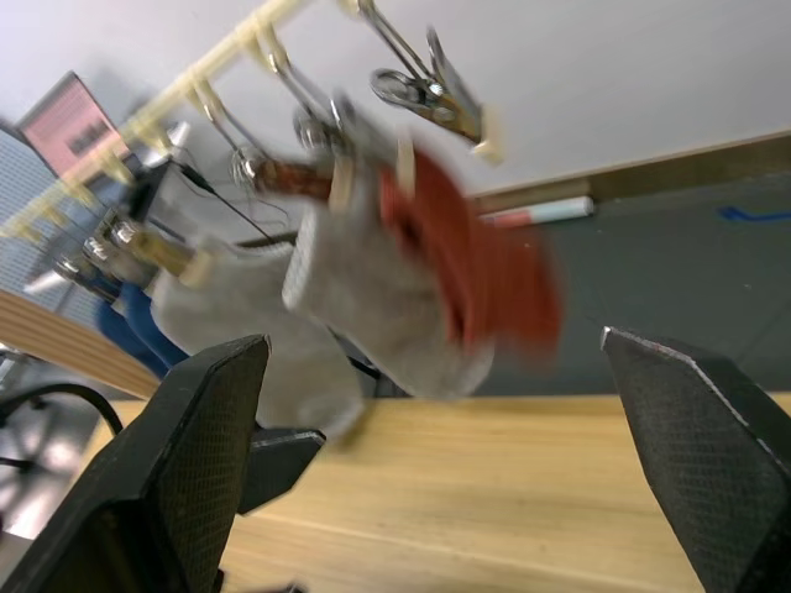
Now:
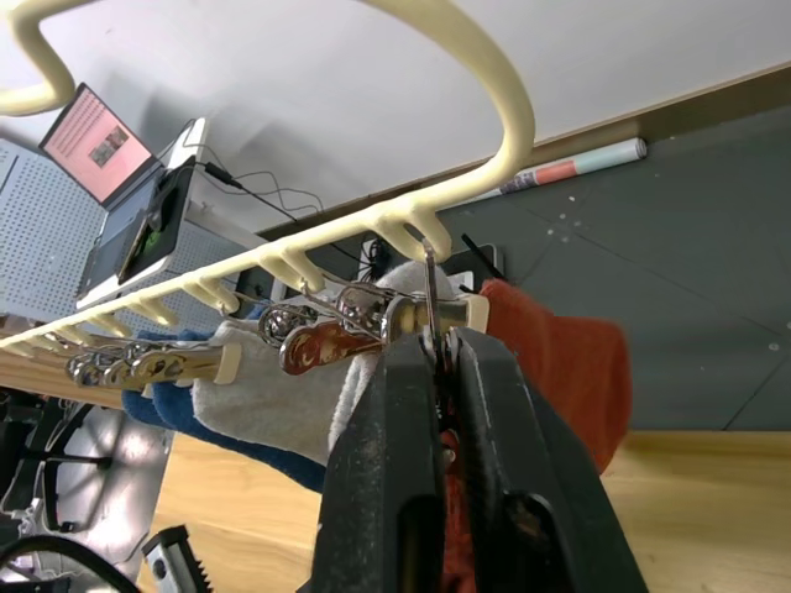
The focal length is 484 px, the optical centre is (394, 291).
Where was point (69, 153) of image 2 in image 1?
[47, 139]
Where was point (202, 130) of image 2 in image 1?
[182, 133]
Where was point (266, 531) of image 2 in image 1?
hidden
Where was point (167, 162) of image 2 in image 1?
[143, 158]
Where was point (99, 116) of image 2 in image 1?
[83, 107]
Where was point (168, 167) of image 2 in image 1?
[143, 163]
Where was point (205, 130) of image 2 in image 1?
[186, 134]
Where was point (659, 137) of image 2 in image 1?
[606, 198]
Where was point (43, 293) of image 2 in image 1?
out of view
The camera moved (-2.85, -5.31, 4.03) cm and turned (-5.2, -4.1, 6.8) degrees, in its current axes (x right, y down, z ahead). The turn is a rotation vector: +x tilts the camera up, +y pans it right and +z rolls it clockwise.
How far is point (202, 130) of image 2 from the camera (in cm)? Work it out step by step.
In image 1: (182, 133)
Lens distortion: small
Without the rotation = (182, 133) rotated by (5.2, 4.1, -6.8) degrees = (196, 113)
Parallax in y = 113 − 130 = -17 px
Pixels from centre = 113 − 291 = -178 px
Depth = (focal length × move down − pixels from centre × move ahead) ÷ parallax = (484 × (-5.31) − (-178) × 4.03) ÷ (-17) = (-2570.04 − (-717.34)) ÷ (-17) = -1852.7 ÷ (-17) = 109.0 cm
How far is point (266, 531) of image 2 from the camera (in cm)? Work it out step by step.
In image 1: hidden, so can't triangulate
Estimated depth ≈ 45.2 cm
